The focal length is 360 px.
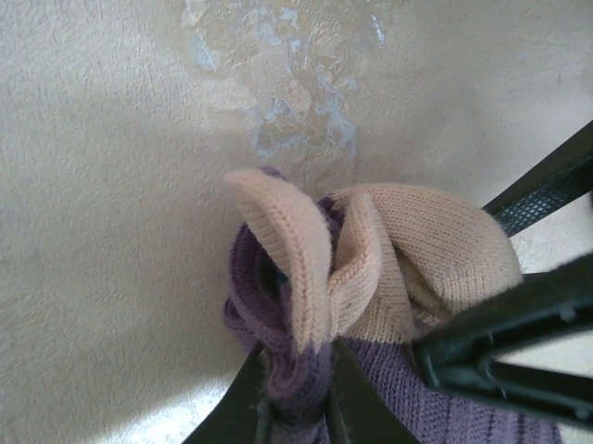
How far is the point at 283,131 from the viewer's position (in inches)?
4.79

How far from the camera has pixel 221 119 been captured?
0.113 metres

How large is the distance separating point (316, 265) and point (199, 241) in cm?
5.0

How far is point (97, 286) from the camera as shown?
98 millimetres

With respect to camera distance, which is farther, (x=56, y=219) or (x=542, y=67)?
(x=542, y=67)

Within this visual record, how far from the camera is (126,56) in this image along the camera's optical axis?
0.101 metres

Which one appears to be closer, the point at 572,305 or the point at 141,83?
the point at 572,305

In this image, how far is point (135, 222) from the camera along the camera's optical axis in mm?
102

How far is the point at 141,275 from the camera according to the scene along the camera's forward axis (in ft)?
0.338

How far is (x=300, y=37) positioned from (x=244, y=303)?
0.306 ft

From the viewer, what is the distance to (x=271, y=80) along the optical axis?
12.0 cm

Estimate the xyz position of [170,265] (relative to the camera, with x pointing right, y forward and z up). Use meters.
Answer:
(-0.036, 0.106, -0.014)

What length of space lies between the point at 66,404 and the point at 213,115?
0.091 metres

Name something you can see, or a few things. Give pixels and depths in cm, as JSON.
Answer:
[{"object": "rolled purple knit sock", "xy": [389, 250], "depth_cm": 9.3}]

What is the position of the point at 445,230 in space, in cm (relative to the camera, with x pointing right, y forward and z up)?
(3.9, 9.2, -0.3)

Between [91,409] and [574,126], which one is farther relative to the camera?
[574,126]

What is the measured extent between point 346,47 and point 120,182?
0.302 feet

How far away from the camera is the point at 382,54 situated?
140 mm
